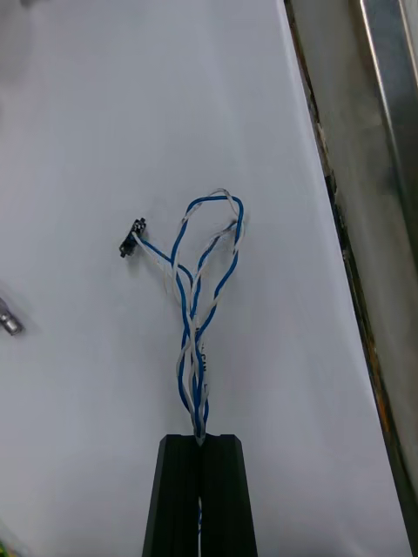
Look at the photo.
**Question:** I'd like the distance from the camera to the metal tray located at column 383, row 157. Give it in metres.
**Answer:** 0.100

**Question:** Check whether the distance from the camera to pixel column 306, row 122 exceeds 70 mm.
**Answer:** Yes

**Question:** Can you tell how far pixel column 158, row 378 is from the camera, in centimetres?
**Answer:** 13.5

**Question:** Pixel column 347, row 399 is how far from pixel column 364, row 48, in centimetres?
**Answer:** 11.7

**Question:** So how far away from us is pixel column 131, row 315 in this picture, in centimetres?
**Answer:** 13.3

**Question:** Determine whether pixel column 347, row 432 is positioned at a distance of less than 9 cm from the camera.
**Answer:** No

